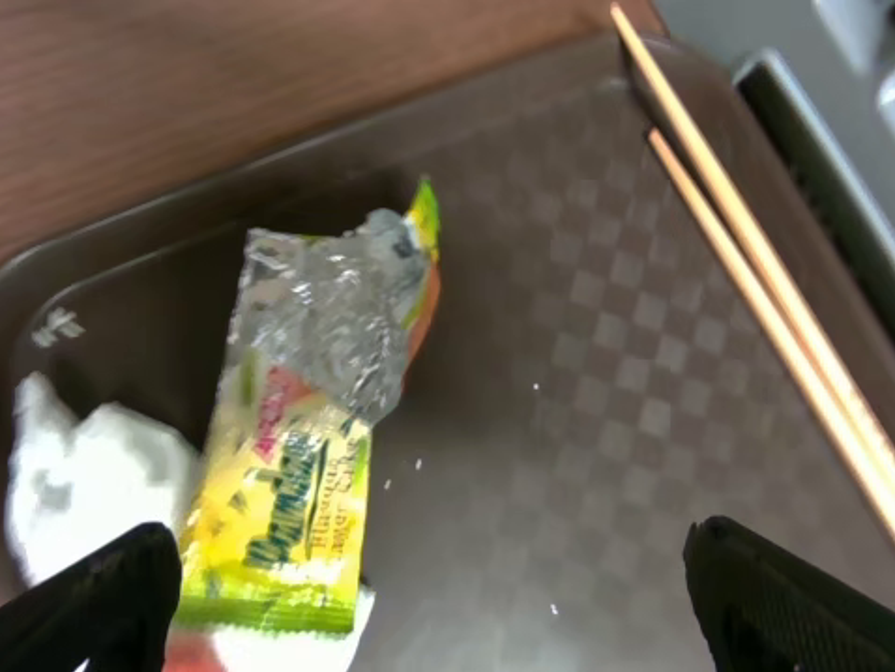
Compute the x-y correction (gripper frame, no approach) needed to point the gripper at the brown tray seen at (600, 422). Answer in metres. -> Aligning the claw with the brown tray seen at (600, 422) in the tool frame takes 0.059 metres right and 0.050 metres down.
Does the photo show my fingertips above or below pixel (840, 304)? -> The fingertips appear below pixel (840, 304) in the photo.
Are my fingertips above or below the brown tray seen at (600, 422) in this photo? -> In the photo, the fingertips are below the brown tray seen at (600, 422).
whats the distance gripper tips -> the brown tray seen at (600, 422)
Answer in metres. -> The fingertips are 0.135 metres from the brown tray seen at (600, 422).
